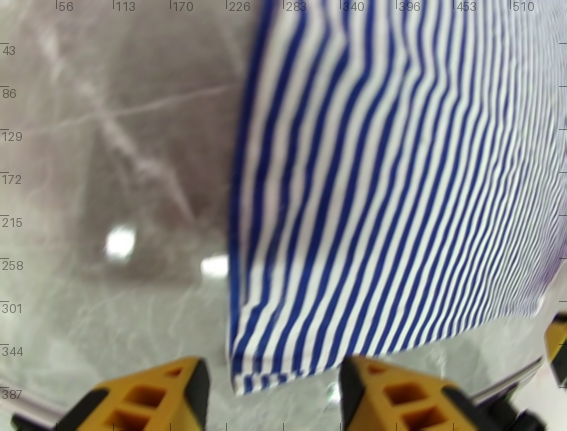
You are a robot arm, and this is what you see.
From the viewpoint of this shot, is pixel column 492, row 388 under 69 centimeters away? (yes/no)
Yes
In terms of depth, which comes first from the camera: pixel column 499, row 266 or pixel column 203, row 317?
pixel column 203, row 317
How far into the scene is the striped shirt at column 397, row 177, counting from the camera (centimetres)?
It's 11.9 centimeters away.
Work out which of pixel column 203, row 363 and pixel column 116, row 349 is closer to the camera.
Closer: pixel column 203, row 363
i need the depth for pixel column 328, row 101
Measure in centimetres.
Close to 10.1 centimeters.
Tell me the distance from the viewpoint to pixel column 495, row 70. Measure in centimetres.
Roughly 11.0 centimeters.
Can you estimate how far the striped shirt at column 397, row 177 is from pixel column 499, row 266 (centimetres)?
I'd say 13.2 centimeters.
